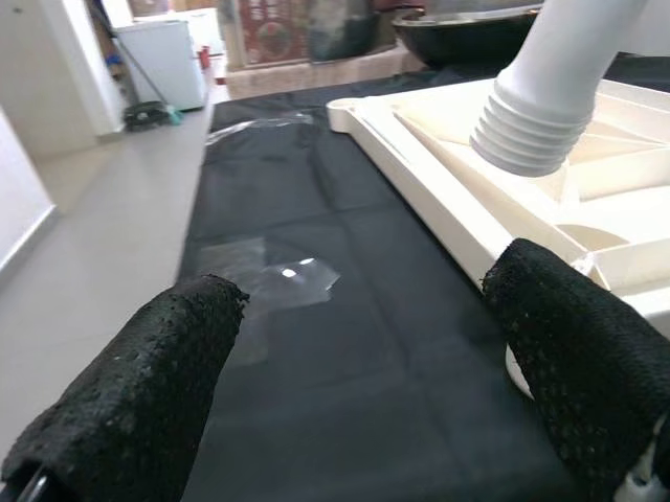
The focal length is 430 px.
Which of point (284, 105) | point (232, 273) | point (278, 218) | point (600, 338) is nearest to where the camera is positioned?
point (600, 338)

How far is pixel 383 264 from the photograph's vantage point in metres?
0.334

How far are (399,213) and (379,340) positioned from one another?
16.3 centimetres

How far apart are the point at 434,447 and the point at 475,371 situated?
0.053m

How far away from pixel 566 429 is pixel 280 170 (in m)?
0.474

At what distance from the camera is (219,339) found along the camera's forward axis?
0.088m

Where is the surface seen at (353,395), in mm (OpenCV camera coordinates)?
(6, 78, 232)

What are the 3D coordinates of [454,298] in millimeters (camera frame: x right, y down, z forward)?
(77, 32, 293)

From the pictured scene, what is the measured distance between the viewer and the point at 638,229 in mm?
329

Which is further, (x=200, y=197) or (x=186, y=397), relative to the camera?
(x=200, y=197)

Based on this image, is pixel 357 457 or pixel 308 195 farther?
pixel 308 195

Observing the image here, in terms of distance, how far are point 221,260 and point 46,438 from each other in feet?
1.022

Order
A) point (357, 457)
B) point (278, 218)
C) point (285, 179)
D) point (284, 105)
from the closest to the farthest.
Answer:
point (357, 457) < point (278, 218) < point (285, 179) < point (284, 105)

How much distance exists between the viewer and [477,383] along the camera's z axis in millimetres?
233

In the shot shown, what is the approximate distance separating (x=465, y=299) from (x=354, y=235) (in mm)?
120

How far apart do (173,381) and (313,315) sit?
0.736 feet

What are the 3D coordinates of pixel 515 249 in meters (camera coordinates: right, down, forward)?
(0.038, 0.000, 0.094)

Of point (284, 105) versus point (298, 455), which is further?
point (284, 105)

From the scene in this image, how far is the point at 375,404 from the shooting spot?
227 millimetres

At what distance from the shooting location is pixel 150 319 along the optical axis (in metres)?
0.072

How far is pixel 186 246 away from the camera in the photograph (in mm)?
389

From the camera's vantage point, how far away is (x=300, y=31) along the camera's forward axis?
1.139 metres

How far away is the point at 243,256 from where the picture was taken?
0.362m
